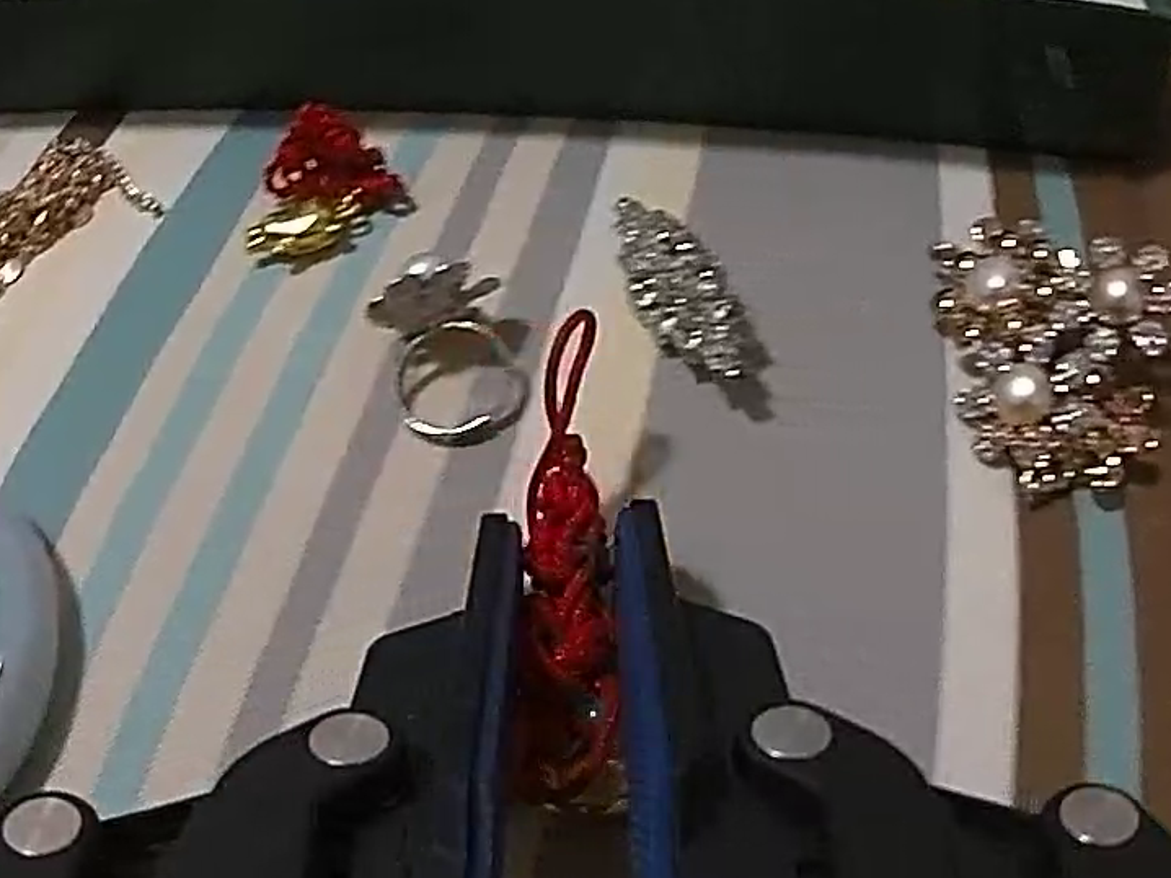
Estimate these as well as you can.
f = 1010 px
Would the claim 'the pearl brooch sits to the left of the crystal clip from the camera's view' be a mistake? Yes.
After spinning the image a full circle, would the pearl brooch lie right or left of centre? Right.
